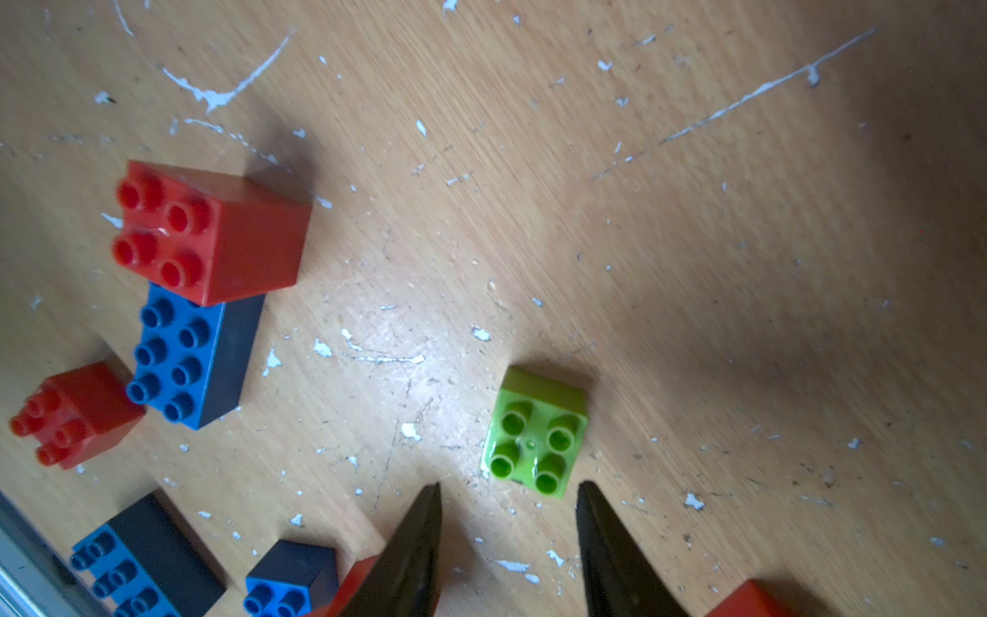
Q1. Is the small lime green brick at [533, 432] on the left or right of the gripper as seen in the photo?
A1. right

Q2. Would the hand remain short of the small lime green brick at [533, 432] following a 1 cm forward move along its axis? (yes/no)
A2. Yes.

